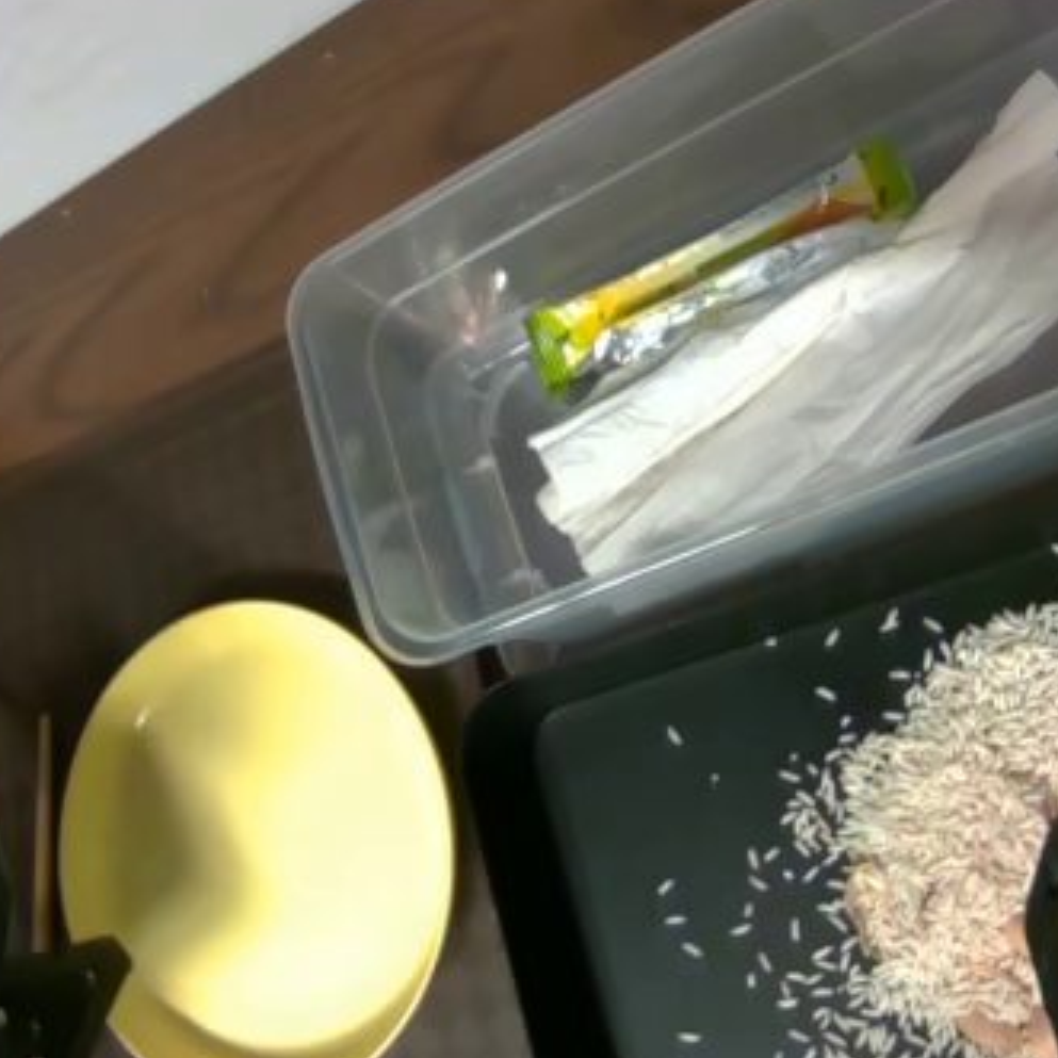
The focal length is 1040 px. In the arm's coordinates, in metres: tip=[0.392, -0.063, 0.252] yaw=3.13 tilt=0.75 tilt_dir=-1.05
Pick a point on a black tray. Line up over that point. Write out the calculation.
Black tray: pixel (573, 755)
Where the gripper would land: (864, 791)
Offset right in the picture ≈ -0.097 m
Offset up in the picture ≈ 0.010 m
Picture right, in the arm's axes = (cos(yaw), sin(yaw)) = (cos(3.13), sin(3.13)) = (-1.000, 0.012)
Picture up, in the arm's axes = (-sin(yaw), cos(yaw)) = (-0.012, -1.000)
Move = offset right * picture right + offset up * picture up = -0.097 * (-1.000, 0.012) + 0.010 * (-0.012, -1.000) = (0.097, -0.011) m
Goal = tip + move = (0.392, -0.063) + (0.097, -0.011) = (0.489, -0.074) m
Distance to move = sqrt(0.097^2 + (-0.011)^2) = 0.098 m
Lined up to begin with (within 0.02 m)? 0.098 >= 0.02, so no
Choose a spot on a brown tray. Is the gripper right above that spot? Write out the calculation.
Brown tray: pixel (171, 519)
Where the gripper would land: (864, 791)
Offset right in the picture ≈ -0.285 m
Offset up in the picture ≈ 0.111 m
Picture right, in the arm's axes = (cos(yaw), sin(yaw)) = (cos(3.13), sin(3.13)) = (-1.000, 0.012)
Picture up, in the arm's axes = (-sin(yaw), cos(yaw)) = (-0.012, -1.000)
Move = offset right * picture right + offset up * picture up = -0.285 * (-1.000, 0.012) + 0.111 * (-0.012, -1.000) = (0.284, -0.114) m
Goal = tip + move = (0.392, -0.063) + (0.284, -0.114) = (0.676, -0.177) m
Distance to move = sqrt(0.284^2 + (-0.114)^2) = 0.306 m
Lined up (within 0.02 m)? 0.306 >= 0.02, so no
